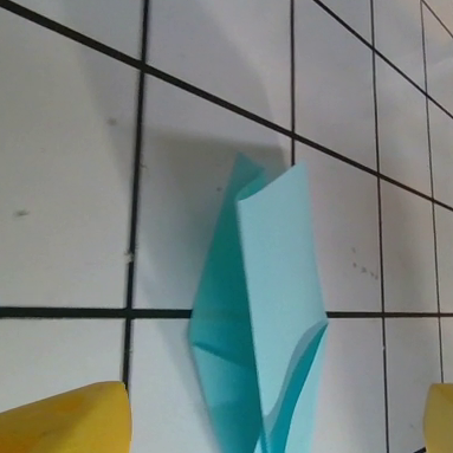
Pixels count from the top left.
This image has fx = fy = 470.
Q1. How much further along its pointing direction must the tool tip go to reach the level of the paper seen at (261, 341)? Round it.
A1. Still 8 cm.

